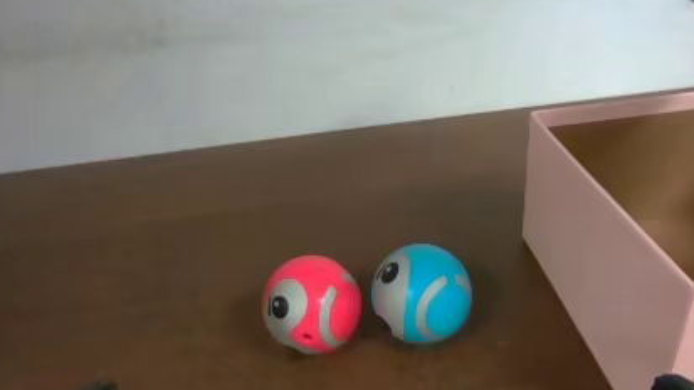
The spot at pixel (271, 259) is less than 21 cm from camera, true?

Nope

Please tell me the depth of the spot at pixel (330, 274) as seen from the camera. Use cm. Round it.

31 cm

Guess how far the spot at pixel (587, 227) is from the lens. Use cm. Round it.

29 cm

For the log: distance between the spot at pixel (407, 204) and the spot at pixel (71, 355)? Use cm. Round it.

27 cm

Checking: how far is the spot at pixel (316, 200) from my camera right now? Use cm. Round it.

50 cm

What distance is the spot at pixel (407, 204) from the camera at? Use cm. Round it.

48 cm

